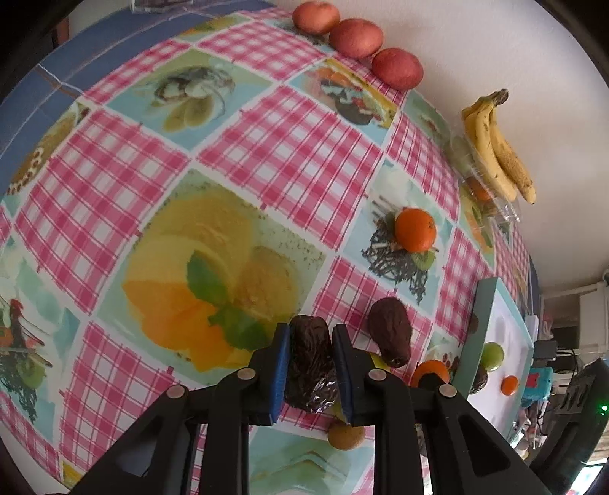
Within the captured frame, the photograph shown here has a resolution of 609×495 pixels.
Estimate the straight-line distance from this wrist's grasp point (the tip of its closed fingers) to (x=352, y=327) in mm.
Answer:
46

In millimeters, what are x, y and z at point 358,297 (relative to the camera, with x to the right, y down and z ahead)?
(37, 21, 169)

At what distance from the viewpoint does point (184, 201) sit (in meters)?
0.128

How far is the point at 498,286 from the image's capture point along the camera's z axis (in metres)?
0.232

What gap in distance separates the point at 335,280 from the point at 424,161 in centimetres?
19.5

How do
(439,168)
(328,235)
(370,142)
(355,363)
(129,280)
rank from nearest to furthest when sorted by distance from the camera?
(355,363) → (129,280) → (328,235) → (370,142) → (439,168)

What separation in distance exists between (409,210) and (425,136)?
179mm

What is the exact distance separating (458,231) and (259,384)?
0.271m

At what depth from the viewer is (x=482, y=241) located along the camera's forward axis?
26.4 centimetres

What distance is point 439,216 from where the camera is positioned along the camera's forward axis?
0.225 metres

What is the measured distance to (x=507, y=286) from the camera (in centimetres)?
28.9

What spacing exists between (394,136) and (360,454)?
0.316 metres

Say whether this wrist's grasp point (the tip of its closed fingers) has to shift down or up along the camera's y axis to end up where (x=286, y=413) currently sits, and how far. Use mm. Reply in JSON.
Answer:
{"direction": "down", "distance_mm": 61}

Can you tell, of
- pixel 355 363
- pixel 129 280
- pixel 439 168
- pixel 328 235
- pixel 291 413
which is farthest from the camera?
pixel 439 168

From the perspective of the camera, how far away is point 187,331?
118mm

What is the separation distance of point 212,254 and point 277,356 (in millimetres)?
79

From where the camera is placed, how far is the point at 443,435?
1.77 inches

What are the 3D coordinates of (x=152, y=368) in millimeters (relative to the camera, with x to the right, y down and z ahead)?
(-91, 58, 104)

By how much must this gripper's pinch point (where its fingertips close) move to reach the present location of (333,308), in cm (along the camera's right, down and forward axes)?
(1.8, -0.7, 2.9)

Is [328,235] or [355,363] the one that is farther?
[328,235]

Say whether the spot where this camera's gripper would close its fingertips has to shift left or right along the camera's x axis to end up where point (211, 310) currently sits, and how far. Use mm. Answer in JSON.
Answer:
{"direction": "left", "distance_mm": 56}

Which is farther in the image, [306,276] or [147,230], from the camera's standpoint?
[306,276]

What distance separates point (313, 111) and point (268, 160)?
78 millimetres

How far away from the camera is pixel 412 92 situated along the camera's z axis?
0.942ft

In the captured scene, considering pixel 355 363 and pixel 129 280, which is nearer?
pixel 355 363

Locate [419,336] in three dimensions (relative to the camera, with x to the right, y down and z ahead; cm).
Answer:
(10.1, 6.2, 18.9)

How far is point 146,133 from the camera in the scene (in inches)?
4.71
